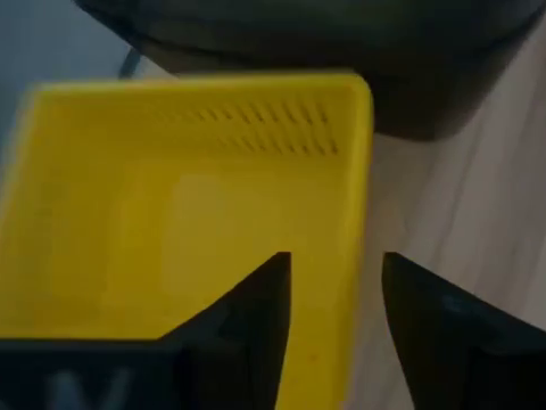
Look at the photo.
Input: Which of these two is further from the camera: the point at column 523, row 284, the point at column 79, row 366?
Output: I'd go with the point at column 523, row 284.
Input: How much distance separates the camera from the point at column 402, row 334? No need to be exact.
Output: I'd estimate 9 cm.
Input: how far is it the point at column 495, row 222 to the point at column 402, row 334
No need to be exact.
Output: approx 15 cm
Input: How far from the camera would you say the point at column 495, row 222 is? No need to be exact.
Output: 20 cm.
Input: Compute the depth of the point at column 278, row 123 in camera coordinates. No need to be exact.
Output: It's 19 cm away.
Input: Could you estimate how far the point at column 386, row 29 is from the camera? No need to be exact.
Output: It's roughly 12 cm from the lens.
Input: Work out how far the point at column 79, row 366 is from the point at column 523, row 284. No need to be exact.
Output: Close to 22 cm.
Input: how far away is the point at column 68, row 214 from the camera in this shot
No need to be exact.
Output: Its depth is about 22 cm.
